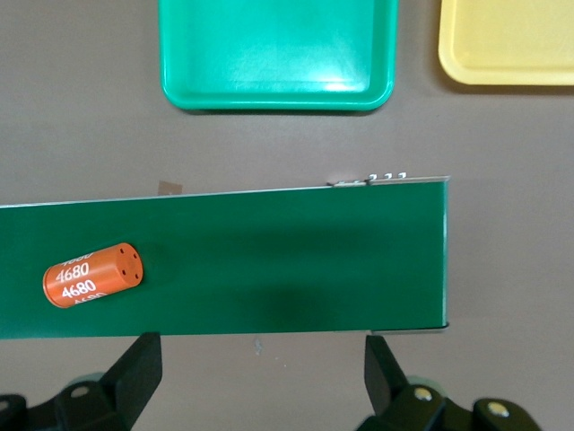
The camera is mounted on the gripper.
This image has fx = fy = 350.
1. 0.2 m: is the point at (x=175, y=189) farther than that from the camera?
yes
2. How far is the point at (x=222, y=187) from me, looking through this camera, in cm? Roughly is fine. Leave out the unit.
42
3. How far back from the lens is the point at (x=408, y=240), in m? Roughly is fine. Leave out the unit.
0.34
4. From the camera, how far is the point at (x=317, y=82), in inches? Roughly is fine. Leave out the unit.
15
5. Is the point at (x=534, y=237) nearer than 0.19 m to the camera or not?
no
